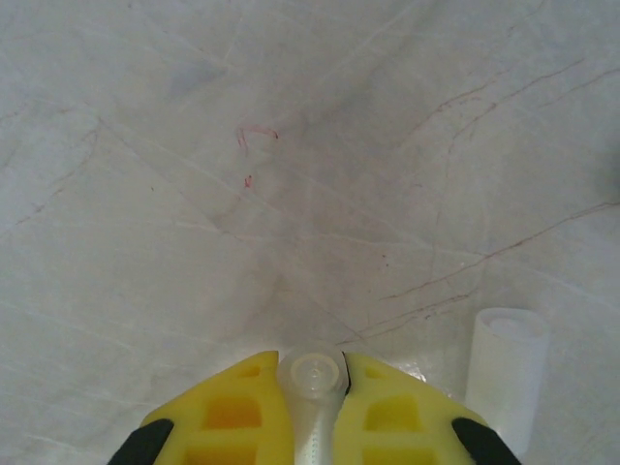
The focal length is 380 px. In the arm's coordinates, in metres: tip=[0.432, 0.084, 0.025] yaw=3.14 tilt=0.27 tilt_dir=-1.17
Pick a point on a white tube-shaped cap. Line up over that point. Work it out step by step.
White tube-shaped cap: at (506, 368)
Spot straight below the gripper: (314, 360)
Error right in the picture ~ 0.046 m
Error up in the picture ~ 0.004 m
Picture right, in the arm's axes = (cos(yaw), sin(yaw)) = (cos(3.14), sin(3.14)) = (-1.000, 0.002)
Picture up, in the arm's axes = (-sin(yaw), cos(yaw)) = (-0.002, -1.000)
Move = error right * picture right + error up * picture up = 0.046 * (-1.000, 0.002) + 0.004 * (-0.002, -1.000) = (-0.046, -0.004) m
New position = tip + move = (0.432, 0.084) + (-0.046, -0.004) = (0.386, 0.080) m
Distance to move = sqrt((-0.046)**2 + (-0.004)**2) = 0.046 m
Lined up already (within 0.02 m)? 0.046 >= 0.02, so no
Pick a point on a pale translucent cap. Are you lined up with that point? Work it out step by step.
Pale translucent cap: at (315, 371)
Spot straight below the gripper: (314, 360)
Error right in the picture ~ 0.002 m
Error up in the picture ~ 0.009 m (measured in the arm's xy plane; from this camera angle, the point appears below the landing spot)
Picture right, in the arm's axes = (cos(yaw), sin(yaw)) = (cos(3.14), sin(3.14)) = (-1.000, 0.002)
Picture up, in the arm's axes = (-sin(yaw), cos(yaw)) = (-0.002, -1.000)
Move = error right * picture right + error up * picture up = 0.002 * (-1.000, 0.002) + 0.009 * (-0.002, -1.000) = (-0.002, -0.009) m
New position = tip + move = (0.432, 0.084) + (-0.002, -0.009) = (0.430, 0.075) m
Distance to move = sqrt((-0.002)**2 + (-0.009)**2) = 0.009 m
Lined up (within 0.02 m)? 0.009 < 0.02, so yes
